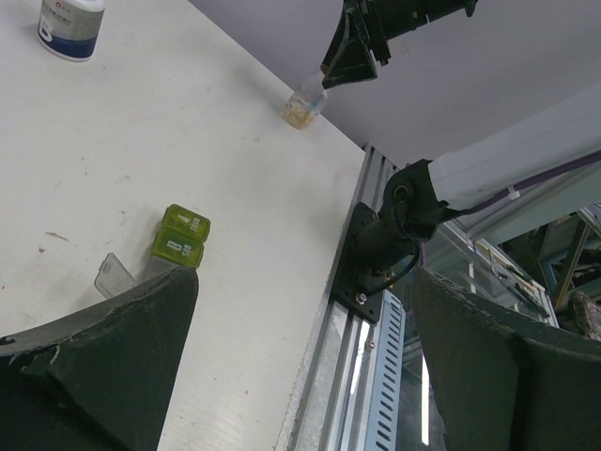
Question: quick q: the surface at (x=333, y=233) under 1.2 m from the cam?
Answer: Yes.

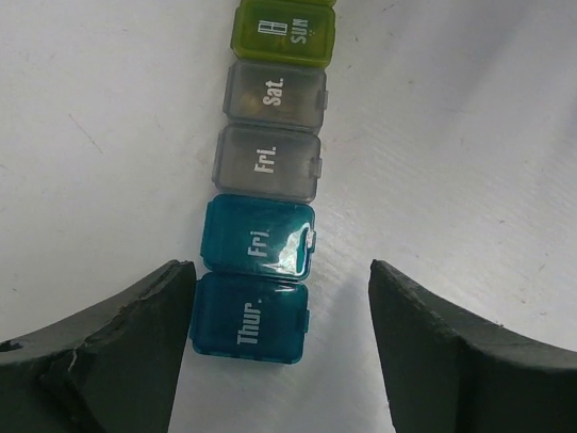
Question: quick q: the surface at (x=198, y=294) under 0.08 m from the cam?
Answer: No.

